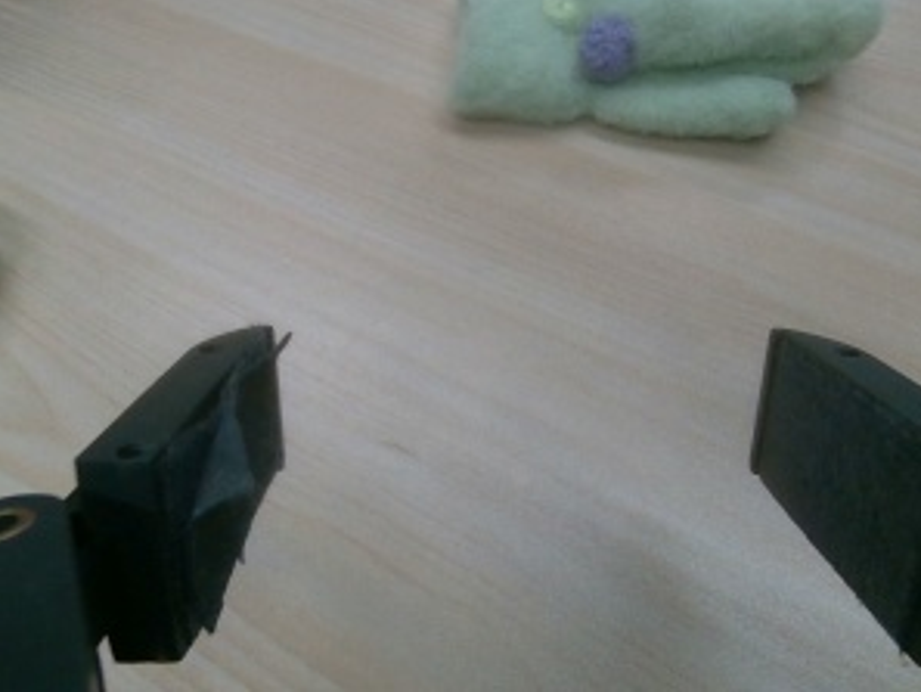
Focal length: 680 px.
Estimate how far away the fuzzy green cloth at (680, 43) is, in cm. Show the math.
Physical span ≈ 10.8 cm
Endpoints: (460, 43), (869, 43)
Span in pixels = 869 − 460 = 409 px
Depth = focal length × physical span / span in pixels = 680 × 10.8 / 409 = 18.0 cm
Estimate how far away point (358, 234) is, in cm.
17.4
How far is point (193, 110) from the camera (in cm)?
20.0
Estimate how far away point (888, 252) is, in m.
0.163
